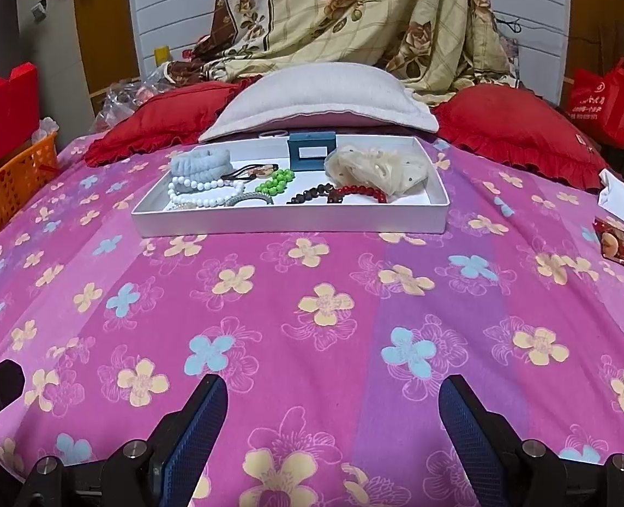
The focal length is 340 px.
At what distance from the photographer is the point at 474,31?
0.843m

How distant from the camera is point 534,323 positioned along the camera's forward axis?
21.9 cm

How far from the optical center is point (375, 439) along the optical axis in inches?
6.54

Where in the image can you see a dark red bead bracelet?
(358, 193)

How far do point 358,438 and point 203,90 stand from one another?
745 millimetres

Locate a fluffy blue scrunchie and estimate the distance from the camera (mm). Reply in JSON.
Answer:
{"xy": [200, 162], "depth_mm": 426}

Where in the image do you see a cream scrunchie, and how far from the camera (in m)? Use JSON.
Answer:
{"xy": [375, 170], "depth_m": 0.366}

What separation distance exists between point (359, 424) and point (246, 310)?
0.411 ft

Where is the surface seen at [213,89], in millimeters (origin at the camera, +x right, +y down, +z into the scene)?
(-221, -369, 666)

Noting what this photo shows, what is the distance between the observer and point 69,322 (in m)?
0.259

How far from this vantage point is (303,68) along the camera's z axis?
2.060 feet

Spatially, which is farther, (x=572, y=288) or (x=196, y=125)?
(x=196, y=125)

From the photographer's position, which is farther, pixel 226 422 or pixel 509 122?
pixel 509 122

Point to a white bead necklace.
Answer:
[200, 189]

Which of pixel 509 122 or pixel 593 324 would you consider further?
pixel 509 122

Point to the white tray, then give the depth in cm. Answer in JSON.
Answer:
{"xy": [293, 225], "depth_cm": 33.0}

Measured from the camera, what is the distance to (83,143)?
0.782m

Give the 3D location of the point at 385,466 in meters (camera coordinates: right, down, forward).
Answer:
(0.040, 0.114, 0.153)

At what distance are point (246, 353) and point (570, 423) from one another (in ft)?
0.749

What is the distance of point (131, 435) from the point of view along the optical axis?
0.173m

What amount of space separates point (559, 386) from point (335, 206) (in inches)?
9.55

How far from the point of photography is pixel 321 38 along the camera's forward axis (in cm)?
95.1

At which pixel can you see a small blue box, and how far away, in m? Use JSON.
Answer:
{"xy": [312, 152], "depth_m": 0.448}
